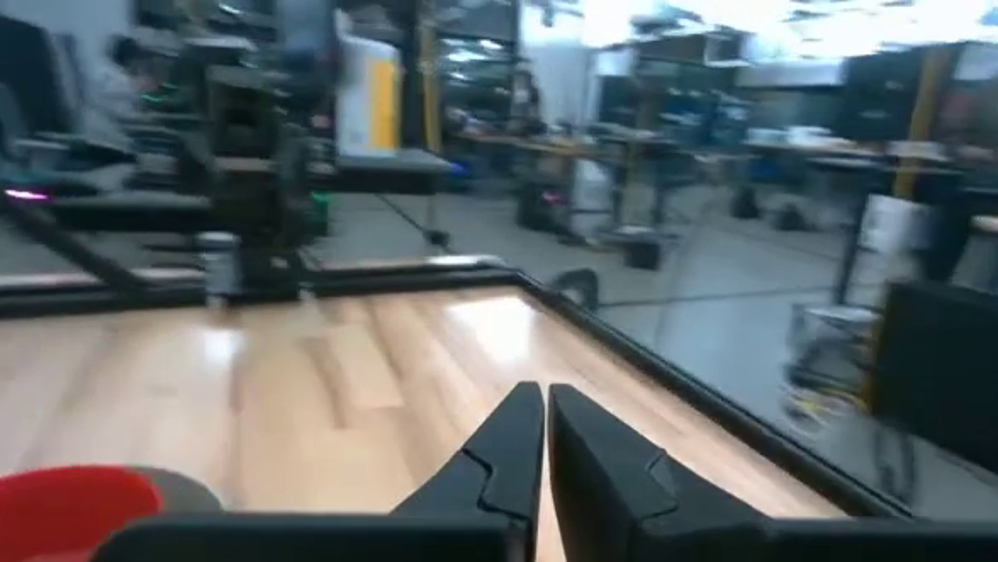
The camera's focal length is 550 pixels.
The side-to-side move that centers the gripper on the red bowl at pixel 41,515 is 232 millimetres to the left.
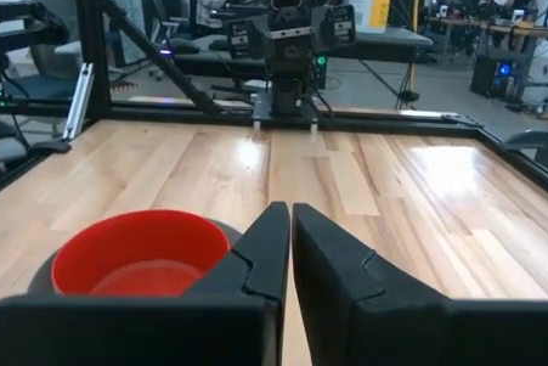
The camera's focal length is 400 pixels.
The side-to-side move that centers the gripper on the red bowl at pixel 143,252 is 103 millimetres to the left.
